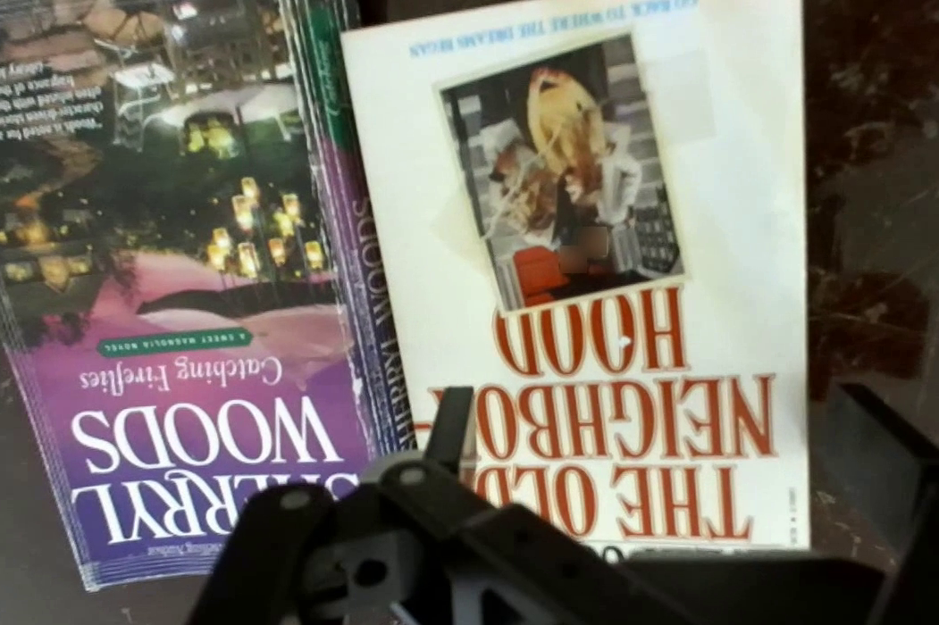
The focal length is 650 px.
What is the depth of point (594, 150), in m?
0.17
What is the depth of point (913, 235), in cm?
16.3
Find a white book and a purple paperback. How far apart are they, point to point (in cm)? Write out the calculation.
White book: at (582, 123), depth ~ 17.0 cm
Purple paperback: at (145, 221), depth ~ 18.2 cm
Offset across the image ~ 12.3 cm
Depth offset = 18.2 - 17.0 = 1.2 cm
Total distance = sqrt(offset across the image**2 + depth offset**2) = sqrt(12.3**2 + 1.2**2) = 12.4 cm
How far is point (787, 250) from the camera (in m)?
0.17
